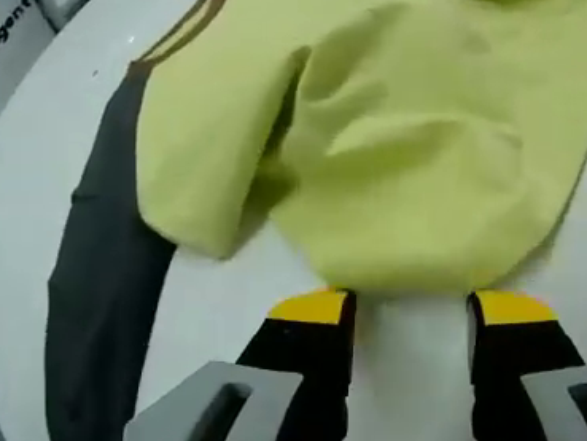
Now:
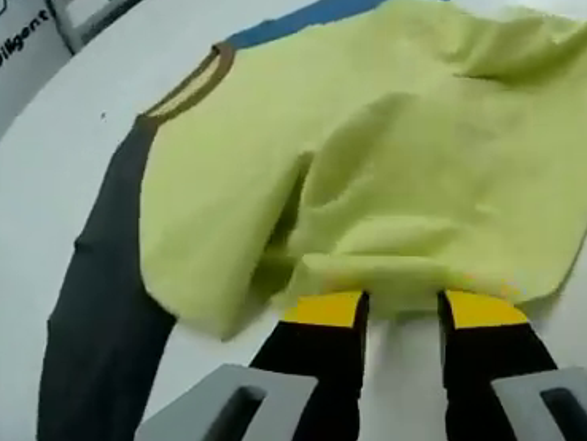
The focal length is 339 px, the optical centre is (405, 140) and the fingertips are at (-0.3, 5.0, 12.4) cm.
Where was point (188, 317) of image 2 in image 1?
[187, 242]
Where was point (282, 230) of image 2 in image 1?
[277, 137]
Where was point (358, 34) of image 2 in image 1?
out of view
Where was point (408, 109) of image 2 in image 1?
[401, 16]
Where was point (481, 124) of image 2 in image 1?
[474, 34]
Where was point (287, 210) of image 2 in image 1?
[282, 114]
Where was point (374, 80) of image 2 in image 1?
out of view
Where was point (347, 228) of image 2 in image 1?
[343, 126]
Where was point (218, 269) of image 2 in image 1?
[217, 184]
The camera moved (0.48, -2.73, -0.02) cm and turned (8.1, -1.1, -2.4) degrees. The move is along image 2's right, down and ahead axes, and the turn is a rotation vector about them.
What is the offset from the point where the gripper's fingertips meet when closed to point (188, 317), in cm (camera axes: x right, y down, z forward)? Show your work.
Match in image 1: (187, 242)
Lens distortion: too large to triangulate
Estimated depth ≈ 13.4 cm
Right of the camera ≈ -11.6 cm
Down from the camera ≈ 9.4 cm
Offset = (right, down, depth) − fingertips = (-11.6, 9.4, 13.4) − (-0.3, 5.0, 12.4) = (-11.3, 4.4, 1.0) cm
Would the fingertips close on that exact spot? no
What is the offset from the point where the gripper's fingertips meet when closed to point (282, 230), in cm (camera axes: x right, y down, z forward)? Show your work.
Match in image 1: (277, 137)
Lens distortion: too large to triangulate
Estimated depth ≈ 16.4 cm
Right of the camera ≈ -6.4 cm
Down from the camera ≈ 4.7 cm
Offset = (right, down, depth) − fingertips = (-6.4, 4.7, 16.4) − (-0.3, 5.0, 12.4) = (-6.1, -0.3, 4.0) cm
Would the fingertips close on that exact spot? no
